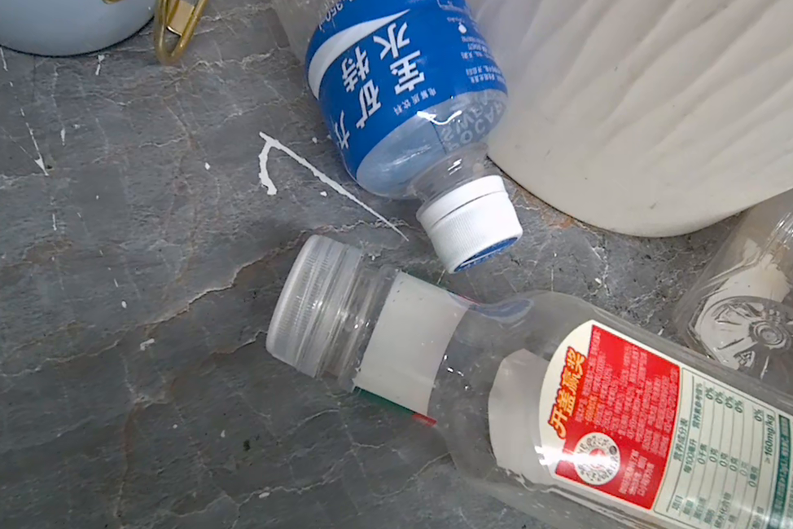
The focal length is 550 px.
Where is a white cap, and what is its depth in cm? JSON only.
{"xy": [470, 224], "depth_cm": 17.9}
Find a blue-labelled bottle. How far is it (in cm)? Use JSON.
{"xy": [405, 81], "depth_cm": 17.0}
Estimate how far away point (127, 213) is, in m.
0.190
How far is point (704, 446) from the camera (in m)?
0.153
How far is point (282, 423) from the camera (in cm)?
18.3
